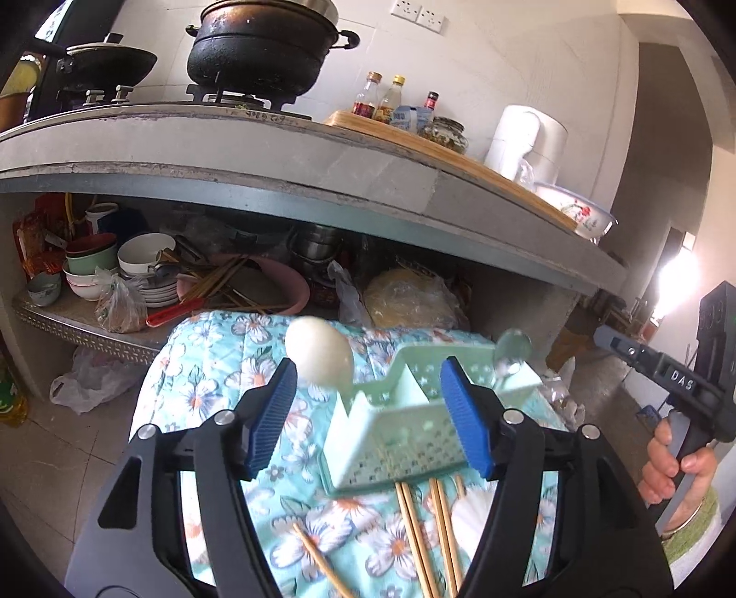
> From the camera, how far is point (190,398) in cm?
Looking through the camera, point (190,398) is about 24.0 cm away.
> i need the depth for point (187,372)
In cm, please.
The depth of point (187,372) is 27.1 cm.
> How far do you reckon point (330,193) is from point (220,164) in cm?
Point (330,193) and point (220,164) sit about 12.2 cm from each other.
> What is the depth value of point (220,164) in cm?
Point (220,164) has a depth from the camera of 23.6 cm.
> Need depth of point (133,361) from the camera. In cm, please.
The range from the camera to point (133,361) is 41.6 cm.
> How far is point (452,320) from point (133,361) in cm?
The vector from point (452,320) to point (133,361) has a length of 68.8 cm.
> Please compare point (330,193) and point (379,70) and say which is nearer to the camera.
Depth-wise, of point (330,193) and point (379,70), the nearer is point (330,193).
